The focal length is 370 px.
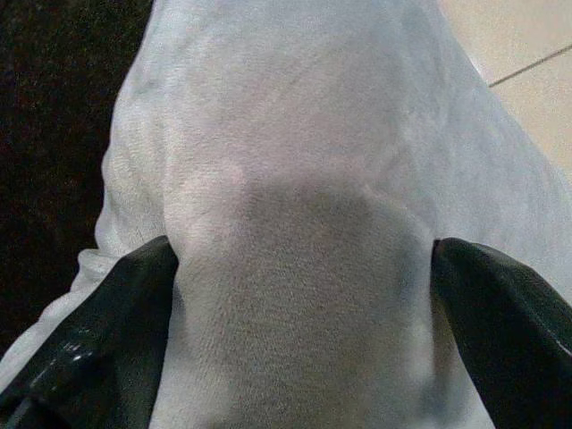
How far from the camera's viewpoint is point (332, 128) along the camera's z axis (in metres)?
0.093

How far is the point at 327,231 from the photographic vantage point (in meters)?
0.085

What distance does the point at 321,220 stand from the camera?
8.6 cm

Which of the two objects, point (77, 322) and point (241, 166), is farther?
point (241, 166)

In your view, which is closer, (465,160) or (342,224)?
(342,224)

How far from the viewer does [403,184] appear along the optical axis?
0.331ft

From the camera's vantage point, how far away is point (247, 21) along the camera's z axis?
0.096 meters

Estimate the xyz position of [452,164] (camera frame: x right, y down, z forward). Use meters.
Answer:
(0.053, -0.017, 0.119)

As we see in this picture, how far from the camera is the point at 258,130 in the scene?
9.1 centimetres

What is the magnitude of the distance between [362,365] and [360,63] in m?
0.076

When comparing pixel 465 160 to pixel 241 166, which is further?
pixel 465 160

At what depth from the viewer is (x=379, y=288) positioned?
8.8cm

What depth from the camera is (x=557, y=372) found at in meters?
0.061

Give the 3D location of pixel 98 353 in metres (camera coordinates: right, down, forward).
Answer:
(-0.033, 0.024, 0.063)

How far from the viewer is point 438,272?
0.312 feet

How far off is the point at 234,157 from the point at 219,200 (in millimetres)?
11

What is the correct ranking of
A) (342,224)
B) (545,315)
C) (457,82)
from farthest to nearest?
1. (457,82)
2. (342,224)
3. (545,315)

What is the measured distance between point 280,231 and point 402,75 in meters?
0.057

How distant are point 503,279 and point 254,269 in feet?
0.170

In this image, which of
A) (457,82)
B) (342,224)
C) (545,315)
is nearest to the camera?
(545,315)

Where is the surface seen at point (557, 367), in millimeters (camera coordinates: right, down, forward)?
(45, 26, 61)

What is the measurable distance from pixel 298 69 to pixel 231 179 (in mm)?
33

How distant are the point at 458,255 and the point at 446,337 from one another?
0.027m
